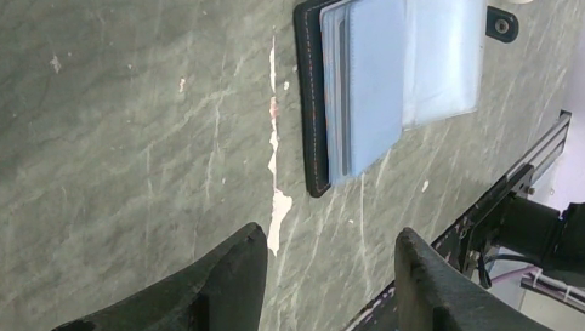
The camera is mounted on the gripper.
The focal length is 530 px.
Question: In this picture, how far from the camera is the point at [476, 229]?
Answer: 0.539 meters.

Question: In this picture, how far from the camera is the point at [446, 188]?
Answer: 0.450 meters.

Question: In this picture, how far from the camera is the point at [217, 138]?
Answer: 0.222 meters.

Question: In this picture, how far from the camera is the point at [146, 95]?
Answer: 0.190 meters.

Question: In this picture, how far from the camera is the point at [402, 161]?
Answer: 0.364 meters.

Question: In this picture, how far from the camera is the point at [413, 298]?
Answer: 0.095 meters.

